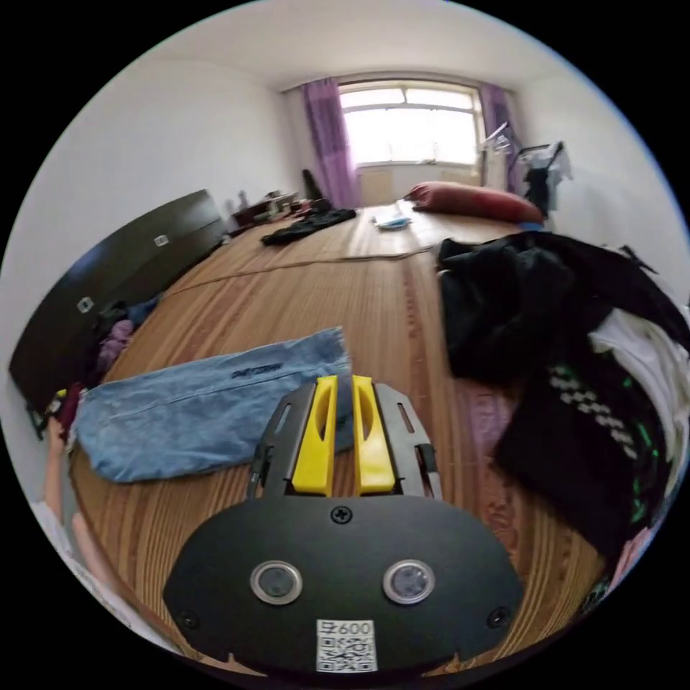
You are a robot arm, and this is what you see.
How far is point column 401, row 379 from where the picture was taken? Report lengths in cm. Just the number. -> 32
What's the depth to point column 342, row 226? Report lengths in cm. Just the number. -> 103
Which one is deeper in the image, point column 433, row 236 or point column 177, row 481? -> point column 433, row 236
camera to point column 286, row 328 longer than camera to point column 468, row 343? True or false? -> True
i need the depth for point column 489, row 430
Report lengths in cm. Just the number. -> 22
